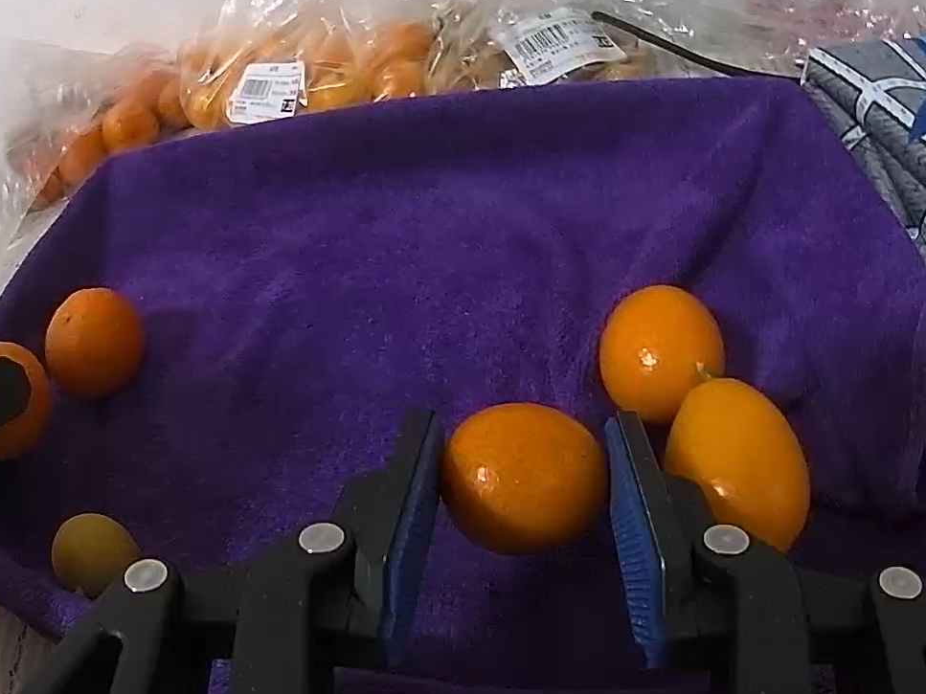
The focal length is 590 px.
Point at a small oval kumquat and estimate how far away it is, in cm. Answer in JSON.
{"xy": [523, 480], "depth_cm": 9.9}
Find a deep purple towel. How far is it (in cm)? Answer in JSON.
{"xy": [473, 221], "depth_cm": 21.4}
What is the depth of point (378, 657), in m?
0.07
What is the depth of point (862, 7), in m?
0.25
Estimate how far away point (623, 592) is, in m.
0.12
